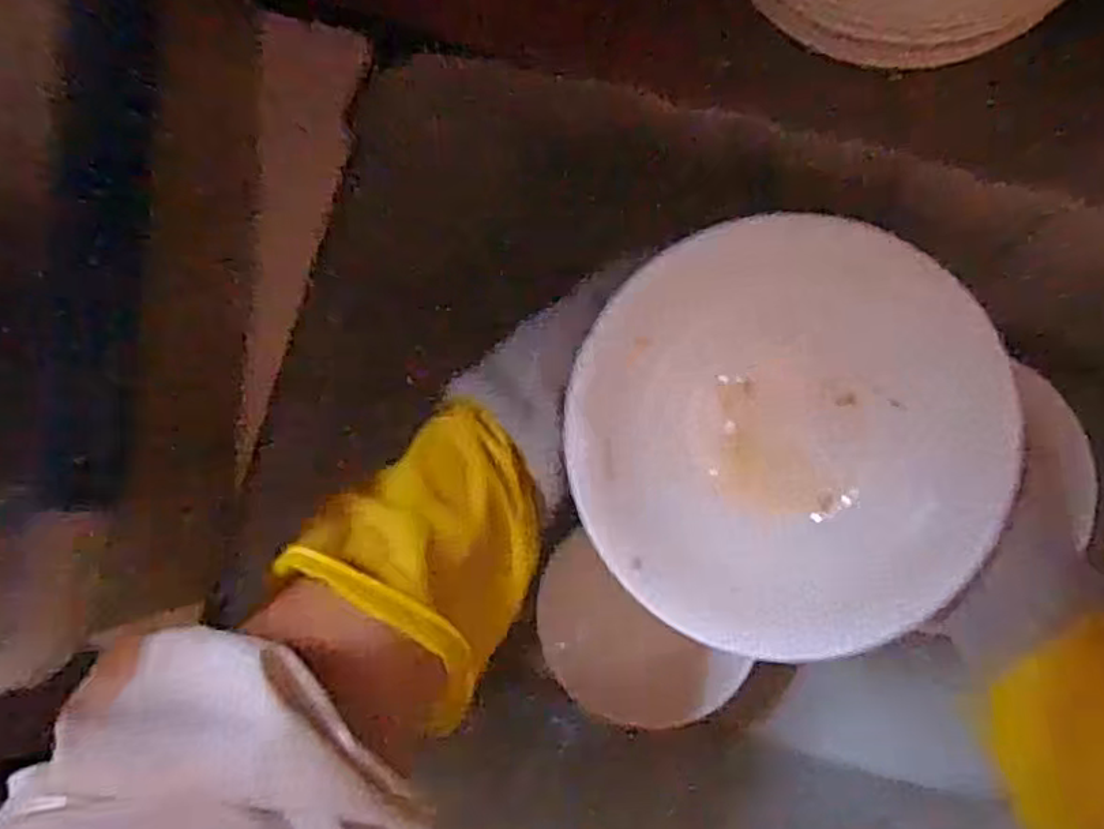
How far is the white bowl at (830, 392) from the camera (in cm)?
36.7
